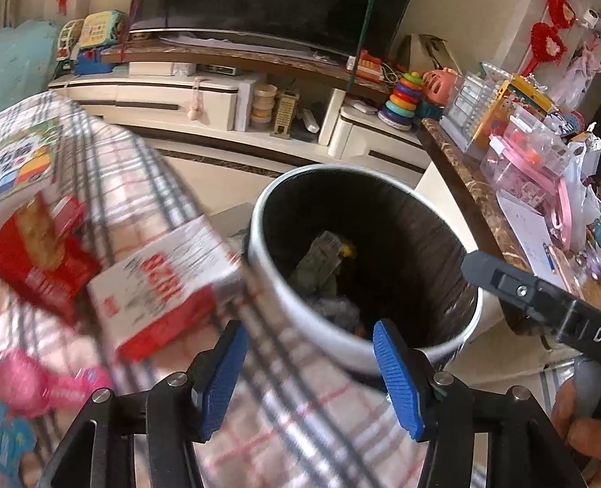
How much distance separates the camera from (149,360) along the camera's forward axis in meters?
0.138

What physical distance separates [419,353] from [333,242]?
24.8 cm

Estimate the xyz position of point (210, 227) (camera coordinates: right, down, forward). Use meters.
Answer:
(-0.055, -0.010, 0.165)

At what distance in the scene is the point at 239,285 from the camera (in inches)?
6.45

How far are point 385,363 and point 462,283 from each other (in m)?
0.180

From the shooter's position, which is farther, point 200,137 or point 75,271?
point 200,137

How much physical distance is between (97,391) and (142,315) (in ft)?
0.222

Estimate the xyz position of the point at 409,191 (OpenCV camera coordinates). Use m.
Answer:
(0.116, -0.058, 0.282)

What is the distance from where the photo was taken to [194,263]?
0.151m

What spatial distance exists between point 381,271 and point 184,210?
9.48 inches

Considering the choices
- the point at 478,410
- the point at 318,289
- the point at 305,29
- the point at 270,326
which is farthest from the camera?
the point at 305,29

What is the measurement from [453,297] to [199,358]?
0.782 feet

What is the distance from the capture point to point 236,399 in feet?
0.451

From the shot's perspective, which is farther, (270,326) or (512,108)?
(512,108)

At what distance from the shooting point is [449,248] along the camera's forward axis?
25.7 centimetres

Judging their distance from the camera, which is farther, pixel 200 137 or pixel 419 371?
pixel 200 137

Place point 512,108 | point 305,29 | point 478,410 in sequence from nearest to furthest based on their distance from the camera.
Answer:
point 478,410, point 512,108, point 305,29

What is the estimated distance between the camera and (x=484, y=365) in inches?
23.79

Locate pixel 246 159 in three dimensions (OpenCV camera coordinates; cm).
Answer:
(-22.6, -35.1, 111.3)

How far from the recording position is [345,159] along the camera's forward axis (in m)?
1.108

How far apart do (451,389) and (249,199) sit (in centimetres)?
98.0

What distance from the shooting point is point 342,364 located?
0.156 m

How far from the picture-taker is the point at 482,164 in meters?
0.575
